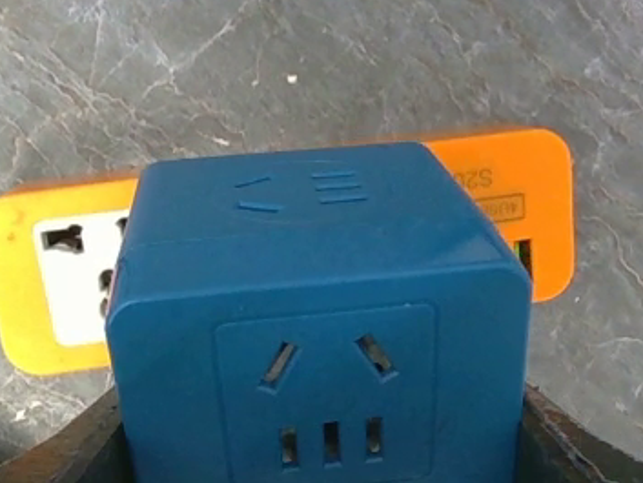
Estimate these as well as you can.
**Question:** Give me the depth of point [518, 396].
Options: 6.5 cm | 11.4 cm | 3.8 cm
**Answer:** 11.4 cm

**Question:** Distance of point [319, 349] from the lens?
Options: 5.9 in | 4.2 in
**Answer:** 4.2 in

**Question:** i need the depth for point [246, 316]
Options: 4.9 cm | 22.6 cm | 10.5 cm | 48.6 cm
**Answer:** 10.5 cm

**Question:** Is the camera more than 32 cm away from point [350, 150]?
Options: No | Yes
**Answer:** No

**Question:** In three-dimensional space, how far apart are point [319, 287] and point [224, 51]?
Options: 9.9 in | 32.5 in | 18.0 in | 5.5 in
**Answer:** 5.5 in

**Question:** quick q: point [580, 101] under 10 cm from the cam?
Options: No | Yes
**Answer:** No

